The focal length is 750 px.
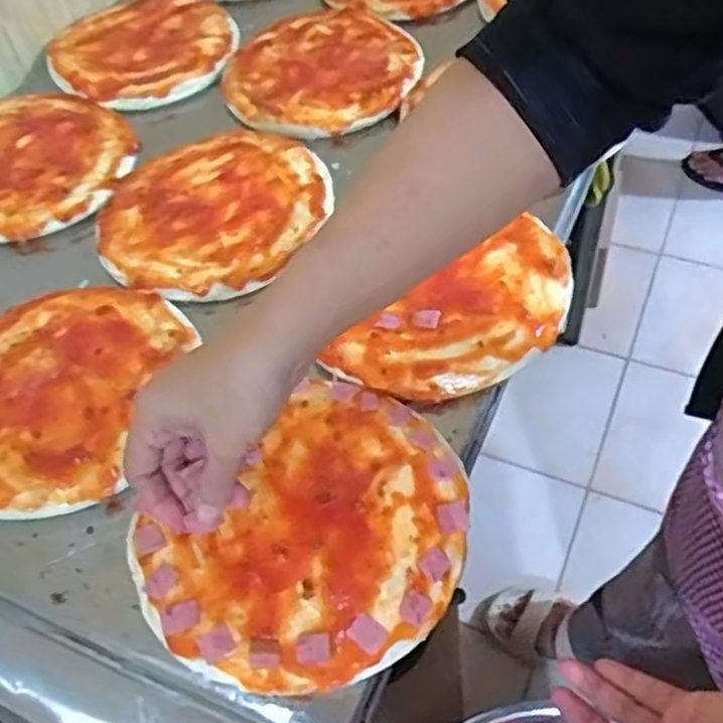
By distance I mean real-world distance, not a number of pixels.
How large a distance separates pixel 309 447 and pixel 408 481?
71 millimetres

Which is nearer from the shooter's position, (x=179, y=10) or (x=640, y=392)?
(x=179, y=10)

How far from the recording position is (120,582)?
18.07 inches

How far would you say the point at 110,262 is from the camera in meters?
0.629

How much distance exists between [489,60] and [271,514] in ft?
0.919

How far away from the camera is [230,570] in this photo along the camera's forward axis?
17.11 inches

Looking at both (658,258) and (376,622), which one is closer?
(376,622)

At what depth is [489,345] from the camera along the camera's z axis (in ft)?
1.669

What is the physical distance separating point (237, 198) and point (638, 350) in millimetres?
1084

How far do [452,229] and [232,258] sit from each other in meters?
0.277

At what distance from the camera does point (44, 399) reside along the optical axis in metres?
0.529

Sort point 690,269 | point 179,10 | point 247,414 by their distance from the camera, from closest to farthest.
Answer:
point 247,414
point 179,10
point 690,269

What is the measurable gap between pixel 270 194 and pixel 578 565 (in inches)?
33.75

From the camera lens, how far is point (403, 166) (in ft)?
1.179

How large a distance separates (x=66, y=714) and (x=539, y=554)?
905mm

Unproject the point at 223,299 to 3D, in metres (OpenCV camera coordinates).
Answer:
(-0.111, -0.049, 0.602)

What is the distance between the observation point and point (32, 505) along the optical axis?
47.8 cm

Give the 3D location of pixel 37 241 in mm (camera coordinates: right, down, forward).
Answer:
(-293, -109, 683)

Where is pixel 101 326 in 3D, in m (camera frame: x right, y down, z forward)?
(-0.198, -0.026, 0.574)

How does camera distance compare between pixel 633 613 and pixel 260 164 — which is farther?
pixel 633 613

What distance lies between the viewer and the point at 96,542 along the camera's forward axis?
1.560 feet

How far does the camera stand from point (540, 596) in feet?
3.889

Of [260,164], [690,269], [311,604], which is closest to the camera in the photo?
[311,604]
